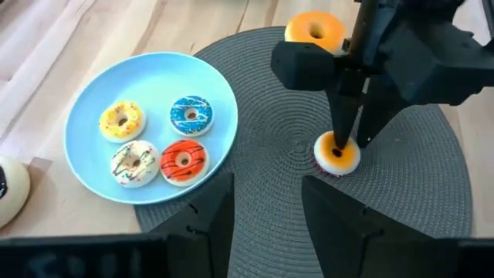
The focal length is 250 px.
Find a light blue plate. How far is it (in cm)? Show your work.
Position in the image: (93, 166)
Edge pixels: (65, 128), (236, 128)
Size in pixels = 236 - 65 = 171 px
Physical size ~ 18.4 cm
Distance = focal length * physical size / size in pixels = 250 * 18.4 / 171 = 26.9 cm
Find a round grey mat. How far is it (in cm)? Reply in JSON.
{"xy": [262, 116], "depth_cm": 29.9}
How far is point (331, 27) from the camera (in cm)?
32.6
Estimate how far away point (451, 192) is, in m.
0.266
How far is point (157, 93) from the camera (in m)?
0.306
